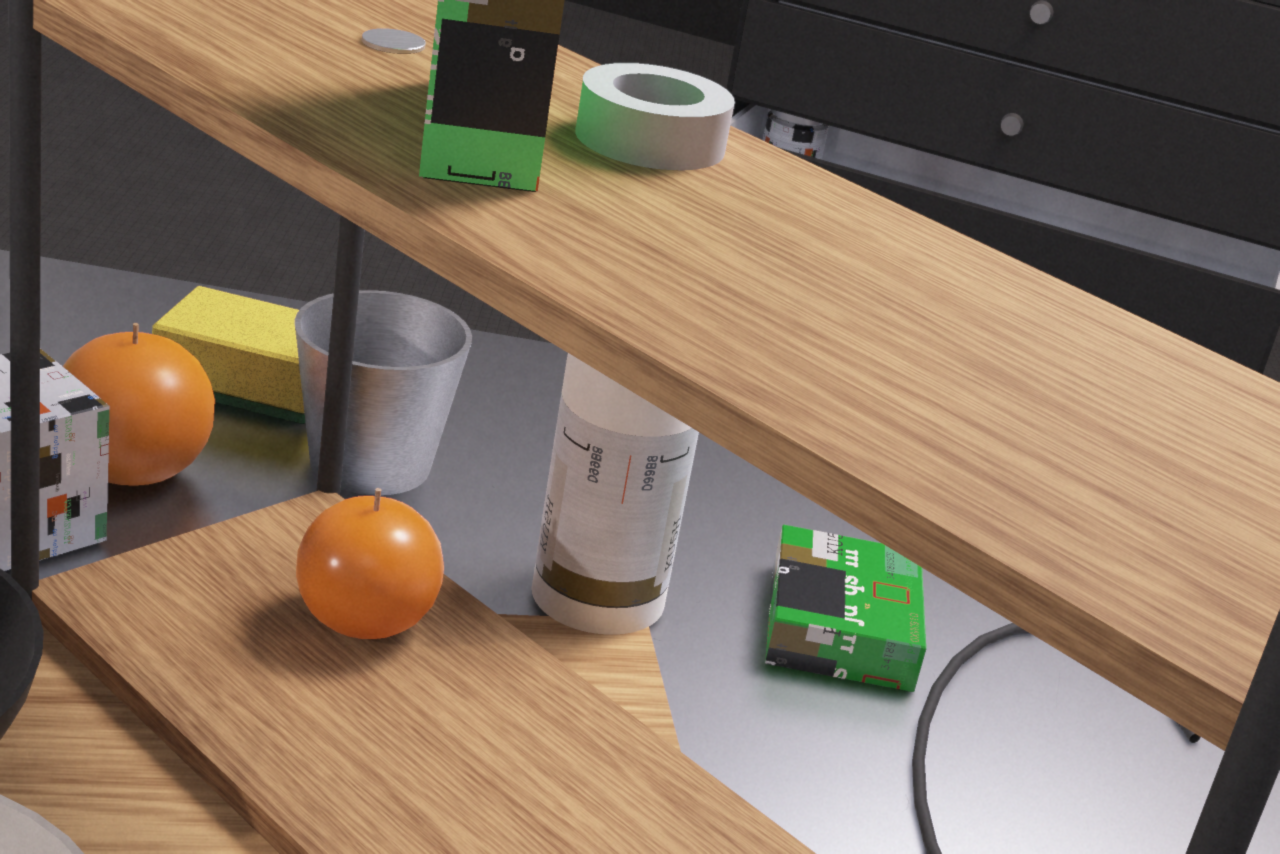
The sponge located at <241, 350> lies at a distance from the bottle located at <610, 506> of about 26.1 centimetres.
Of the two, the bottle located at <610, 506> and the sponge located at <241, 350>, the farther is the sponge.
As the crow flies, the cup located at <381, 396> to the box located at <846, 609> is 24.7 centimetres.
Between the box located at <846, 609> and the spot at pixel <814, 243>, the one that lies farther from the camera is the box located at <846, 609>.
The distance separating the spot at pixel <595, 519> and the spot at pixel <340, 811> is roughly 18.9 centimetres.
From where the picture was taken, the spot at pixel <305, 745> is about 74.0 centimetres away.
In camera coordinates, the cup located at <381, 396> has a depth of 90.4 centimetres.
